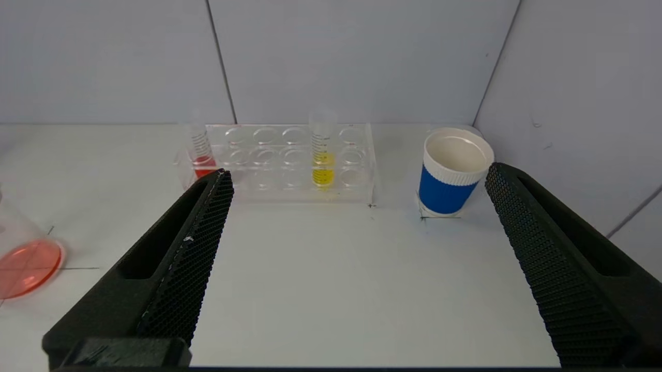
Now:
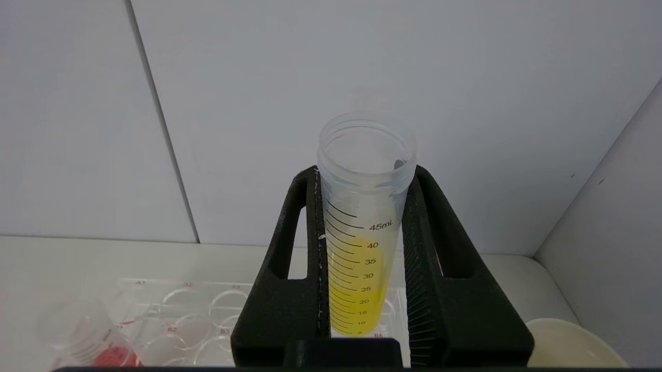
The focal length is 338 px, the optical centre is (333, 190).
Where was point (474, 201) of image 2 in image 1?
[421, 75]
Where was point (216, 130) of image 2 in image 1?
[243, 28]
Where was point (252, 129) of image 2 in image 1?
[266, 26]
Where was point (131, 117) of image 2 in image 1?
[187, 21]
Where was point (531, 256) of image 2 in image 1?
[470, 124]
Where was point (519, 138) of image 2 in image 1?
[444, 22]
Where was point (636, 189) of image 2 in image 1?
[520, 51]
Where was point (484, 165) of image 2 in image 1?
[424, 44]
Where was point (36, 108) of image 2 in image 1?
[128, 19]
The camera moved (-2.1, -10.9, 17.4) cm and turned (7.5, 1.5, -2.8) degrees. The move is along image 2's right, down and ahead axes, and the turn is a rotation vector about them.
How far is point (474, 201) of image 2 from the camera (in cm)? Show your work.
Same point in image 1: (421, 75)
Lens distortion: small
Corrected for the turn = (421, 75) rotated by (-7.5, -1.5, 2.8) degrees = (413, 127)
Disparity in y = 127 - 201 = -74 px
Pixels from centre = 127 - 190 = -63 px
Depth = (focal length · move down - pixels from centre · move ahead) / disparity = (338 · (-10.9) - (-63) · 17.4) / (-74) = (-3684.2 - (-1096.2)) / (-74) = -2588 / (-74) = 35.0 cm
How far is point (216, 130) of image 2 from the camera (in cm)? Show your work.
Same point in image 1: (243, 28)
Lens distortion: small
Corrected for the turn = (243, 28) rotated by (-7.5, -1.5, 2.8) degrees = (245, 74)
Disparity in y = 74 - 130 = -56 px
Pixels from centre = 74 - 190 = -116 px
Depth = (focal length · move down - pixels from centre · move ahead) / disparity = (338 · (-10.9) - (-116) · 17.4) / (-56) = (-3684.2 - (-2018.4)) / (-56) = -1665.8 / (-56) = 29.7 cm
